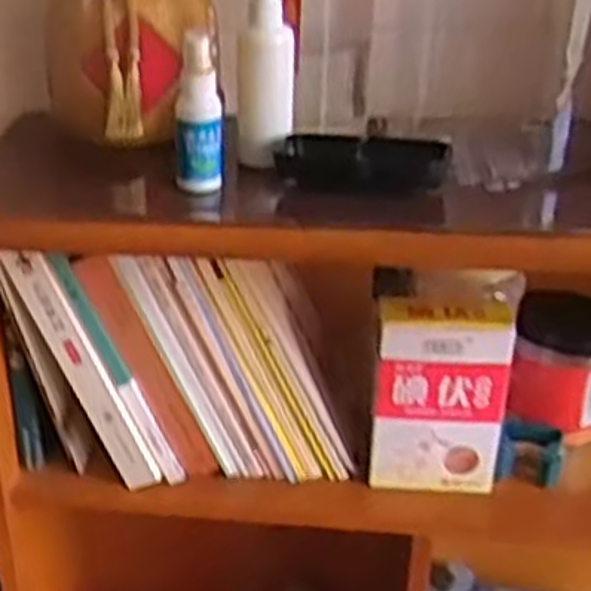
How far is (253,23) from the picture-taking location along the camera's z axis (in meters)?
0.700

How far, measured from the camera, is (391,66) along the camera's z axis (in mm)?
754

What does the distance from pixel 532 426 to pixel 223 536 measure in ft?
1.108

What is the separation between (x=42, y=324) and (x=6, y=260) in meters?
0.054

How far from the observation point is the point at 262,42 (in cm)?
70.2

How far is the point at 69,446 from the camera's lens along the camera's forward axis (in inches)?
30.63

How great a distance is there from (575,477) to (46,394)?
475 millimetres

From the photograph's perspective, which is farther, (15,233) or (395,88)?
(395,88)

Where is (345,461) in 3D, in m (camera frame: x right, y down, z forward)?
(0.038, 0.131, 0.795)

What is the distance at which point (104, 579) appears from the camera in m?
1.033

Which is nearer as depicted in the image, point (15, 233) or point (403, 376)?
point (15, 233)

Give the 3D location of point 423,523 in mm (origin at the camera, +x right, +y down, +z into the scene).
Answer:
(95, 172, 761)

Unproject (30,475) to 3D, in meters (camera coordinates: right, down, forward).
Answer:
(-0.214, 0.145, 0.779)

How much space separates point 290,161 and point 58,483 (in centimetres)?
31.7

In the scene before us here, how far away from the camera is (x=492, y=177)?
719 mm

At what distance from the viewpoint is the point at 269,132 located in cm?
71.6

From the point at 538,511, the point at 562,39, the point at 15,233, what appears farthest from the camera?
the point at 538,511

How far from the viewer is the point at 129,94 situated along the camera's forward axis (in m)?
0.726

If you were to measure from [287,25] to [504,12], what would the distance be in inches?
6.50

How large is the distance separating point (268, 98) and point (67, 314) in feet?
0.687

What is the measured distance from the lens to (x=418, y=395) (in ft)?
2.485

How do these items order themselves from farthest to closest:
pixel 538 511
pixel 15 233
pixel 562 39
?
pixel 538 511 > pixel 562 39 > pixel 15 233
